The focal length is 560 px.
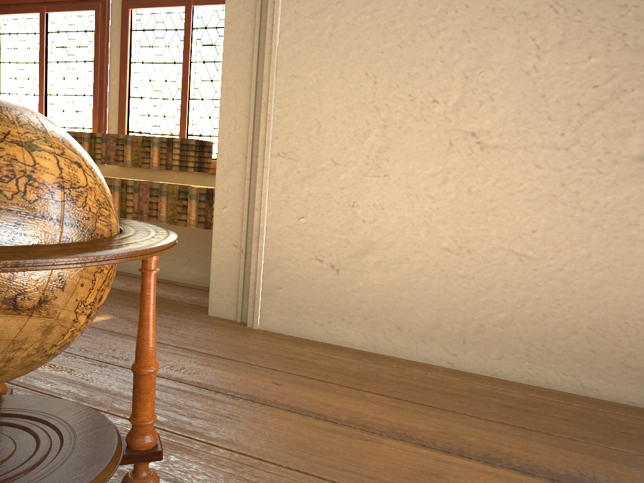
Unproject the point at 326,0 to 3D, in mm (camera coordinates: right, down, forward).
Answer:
(28, -1745, 3866)

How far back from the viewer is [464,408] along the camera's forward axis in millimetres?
3109

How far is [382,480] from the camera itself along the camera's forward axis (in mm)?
2296

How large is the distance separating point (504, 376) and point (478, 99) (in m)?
1.79

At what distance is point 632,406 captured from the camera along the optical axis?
11.0ft

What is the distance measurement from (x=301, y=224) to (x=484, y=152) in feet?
4.52

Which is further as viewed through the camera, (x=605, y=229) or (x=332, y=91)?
(x=332, y=91)

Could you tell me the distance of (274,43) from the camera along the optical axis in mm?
4033

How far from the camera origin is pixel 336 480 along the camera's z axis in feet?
7.42

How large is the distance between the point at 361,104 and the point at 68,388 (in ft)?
8.31

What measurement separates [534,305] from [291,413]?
1712 millimetres

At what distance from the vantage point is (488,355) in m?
3.67

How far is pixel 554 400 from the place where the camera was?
3334 millimetres

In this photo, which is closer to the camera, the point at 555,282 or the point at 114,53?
the point at 555,282

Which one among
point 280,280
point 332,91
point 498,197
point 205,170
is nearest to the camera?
point 498,197

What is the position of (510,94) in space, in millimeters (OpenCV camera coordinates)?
(1173, -985, 3461)

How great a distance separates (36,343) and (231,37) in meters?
3.33

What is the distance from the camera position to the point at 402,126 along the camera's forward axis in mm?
3743

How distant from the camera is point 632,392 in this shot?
3356mm

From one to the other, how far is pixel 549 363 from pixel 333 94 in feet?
7.53

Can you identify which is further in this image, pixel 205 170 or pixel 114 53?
pixel 114 53

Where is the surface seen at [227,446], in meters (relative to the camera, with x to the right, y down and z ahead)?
(-0.42, 0.86, 2.46)

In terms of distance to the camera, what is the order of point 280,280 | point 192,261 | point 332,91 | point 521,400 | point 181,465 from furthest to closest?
1. point 192,261
2. point 280,280
3. point 332,91
4. point 521,400
5. point 181,465
